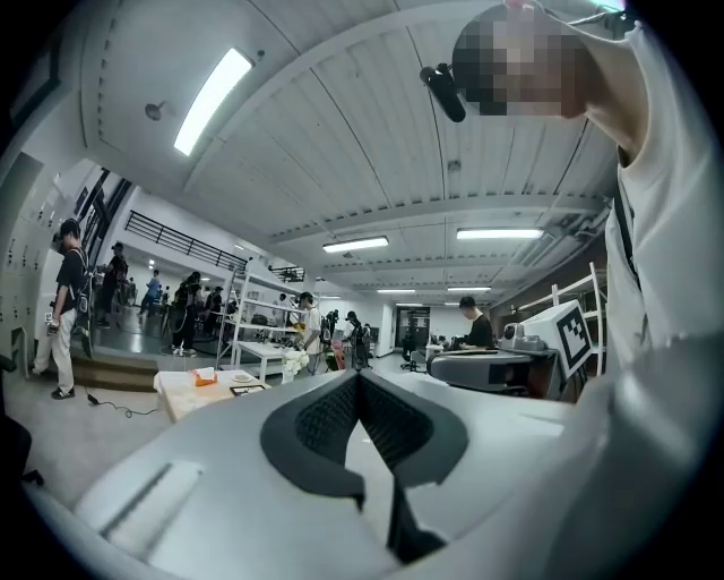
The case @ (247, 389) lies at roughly 2.6 feet from the camera.
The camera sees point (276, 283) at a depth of 10.2 feet.
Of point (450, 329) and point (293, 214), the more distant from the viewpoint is point (450, 329).
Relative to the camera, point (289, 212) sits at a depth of 8.6 feet.
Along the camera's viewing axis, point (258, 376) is 8.4 feet out.
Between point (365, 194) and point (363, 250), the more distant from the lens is point (363, 250).
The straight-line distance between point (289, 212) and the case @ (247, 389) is 8.7 feet.
